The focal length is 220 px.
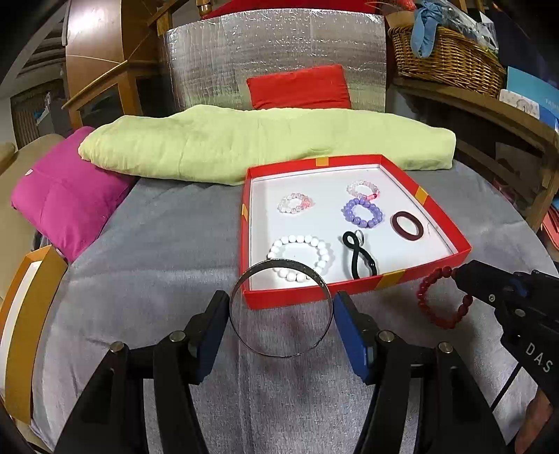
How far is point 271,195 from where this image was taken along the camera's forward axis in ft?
1.11

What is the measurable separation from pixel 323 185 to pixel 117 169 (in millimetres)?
417

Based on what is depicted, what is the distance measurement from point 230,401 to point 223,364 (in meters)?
0.03

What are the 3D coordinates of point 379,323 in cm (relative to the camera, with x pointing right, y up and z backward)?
(9.1, -7.6, -16.8)

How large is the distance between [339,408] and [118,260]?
0.34 meters

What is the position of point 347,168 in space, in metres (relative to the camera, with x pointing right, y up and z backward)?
(0.130, 0.135, -0.378)

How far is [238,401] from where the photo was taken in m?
0.13

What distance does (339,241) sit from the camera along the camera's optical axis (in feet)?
0.81

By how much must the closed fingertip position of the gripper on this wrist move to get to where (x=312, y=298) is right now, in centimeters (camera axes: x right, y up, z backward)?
(3.2, -2.0, -6.1)

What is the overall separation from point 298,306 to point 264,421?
0.362 ft

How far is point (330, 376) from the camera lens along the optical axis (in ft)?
0.46

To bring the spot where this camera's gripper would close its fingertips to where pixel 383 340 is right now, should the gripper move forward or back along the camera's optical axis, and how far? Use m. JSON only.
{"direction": "back", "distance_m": 0.059}

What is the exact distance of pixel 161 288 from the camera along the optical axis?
0.733 feet

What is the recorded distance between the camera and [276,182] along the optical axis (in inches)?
14.47

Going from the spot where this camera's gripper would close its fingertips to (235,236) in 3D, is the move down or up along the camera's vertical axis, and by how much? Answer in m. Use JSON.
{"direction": "up", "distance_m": 0.038}

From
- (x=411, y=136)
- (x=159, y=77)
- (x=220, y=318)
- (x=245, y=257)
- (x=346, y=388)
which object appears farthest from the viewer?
(x=159, y=77)

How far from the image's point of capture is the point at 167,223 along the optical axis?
0.32m

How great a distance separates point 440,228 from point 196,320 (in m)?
0.30

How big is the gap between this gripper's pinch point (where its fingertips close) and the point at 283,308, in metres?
0.07

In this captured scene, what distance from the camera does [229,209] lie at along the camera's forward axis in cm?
33.3

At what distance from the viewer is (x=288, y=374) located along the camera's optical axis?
0.15 metres

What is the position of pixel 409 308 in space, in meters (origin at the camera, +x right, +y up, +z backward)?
(0.127, -0.067, -0.172)

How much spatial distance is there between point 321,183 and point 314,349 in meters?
0.27

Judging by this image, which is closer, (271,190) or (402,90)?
(271,190)

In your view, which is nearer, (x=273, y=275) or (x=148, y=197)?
(x=273, y=275)

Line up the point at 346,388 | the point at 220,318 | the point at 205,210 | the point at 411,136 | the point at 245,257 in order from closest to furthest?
the point at 220,318, the point at 346,388, the point at 245,257, the point at 205,210, the point at 411,136
